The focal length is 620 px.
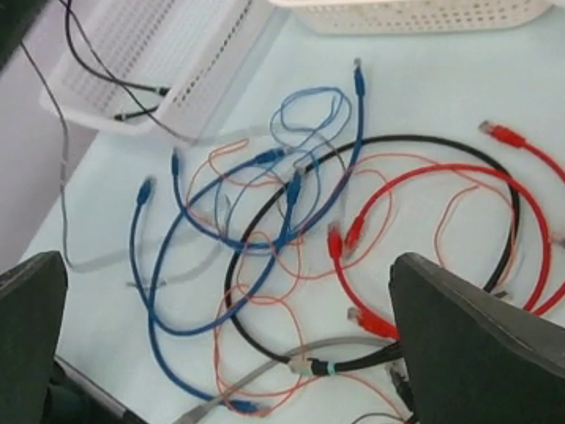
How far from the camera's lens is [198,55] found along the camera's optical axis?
2.346 ft

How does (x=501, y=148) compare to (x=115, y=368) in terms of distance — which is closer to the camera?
(x=501, y=148)

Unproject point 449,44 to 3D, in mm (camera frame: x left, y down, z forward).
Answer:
(-179, -181, 678)

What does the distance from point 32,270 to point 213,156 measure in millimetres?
651

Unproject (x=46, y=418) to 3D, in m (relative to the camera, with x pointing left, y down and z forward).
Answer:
(0.240, 0.210, 0.611)

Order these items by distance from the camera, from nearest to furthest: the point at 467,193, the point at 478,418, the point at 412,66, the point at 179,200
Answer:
the point at 478,418, the point at 467,193, the point at 412,66, the point at 179,200

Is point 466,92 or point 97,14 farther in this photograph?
point 97,14

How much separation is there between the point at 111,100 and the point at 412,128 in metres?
0.471

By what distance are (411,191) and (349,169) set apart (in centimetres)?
7.2

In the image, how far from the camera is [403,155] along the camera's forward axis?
64.1 centimetres

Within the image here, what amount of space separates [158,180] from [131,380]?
0.260 meters

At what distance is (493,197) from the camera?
1.890 ft

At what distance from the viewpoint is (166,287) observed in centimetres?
70.7

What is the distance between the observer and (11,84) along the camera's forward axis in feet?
2.750

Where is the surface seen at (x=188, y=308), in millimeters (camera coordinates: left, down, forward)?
(104, 106, 678)

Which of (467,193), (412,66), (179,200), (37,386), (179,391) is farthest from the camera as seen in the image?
(179,200)

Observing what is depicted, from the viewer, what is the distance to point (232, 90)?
2.638 ft

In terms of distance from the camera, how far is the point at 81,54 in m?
0.861

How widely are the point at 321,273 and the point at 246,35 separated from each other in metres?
0.349

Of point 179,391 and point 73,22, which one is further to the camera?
point 73,22

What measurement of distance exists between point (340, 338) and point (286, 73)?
1.169ft

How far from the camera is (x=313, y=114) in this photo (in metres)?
0.725

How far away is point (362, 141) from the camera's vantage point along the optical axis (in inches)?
26.36
